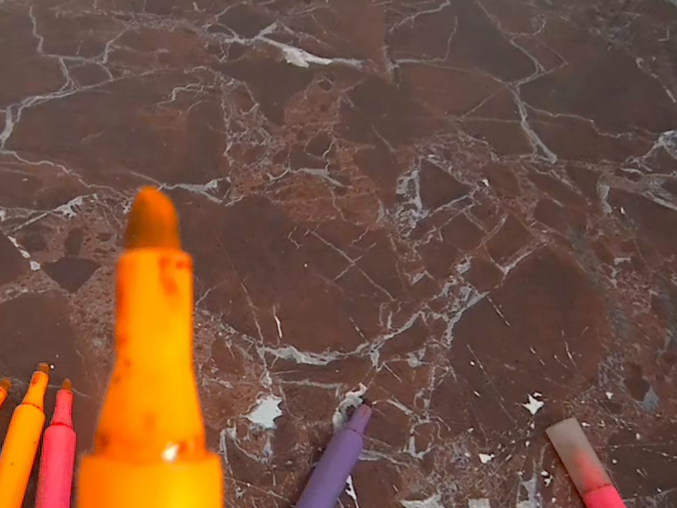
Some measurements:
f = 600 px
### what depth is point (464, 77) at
56.4 centimeters

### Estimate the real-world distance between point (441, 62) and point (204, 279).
30.7 centimeters

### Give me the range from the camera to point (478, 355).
38.9 centimeters

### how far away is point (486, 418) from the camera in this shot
36.3 centimeters

